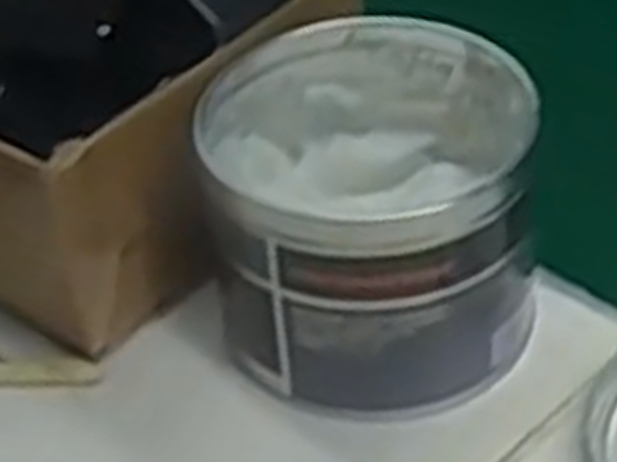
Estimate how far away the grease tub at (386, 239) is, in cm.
54.7
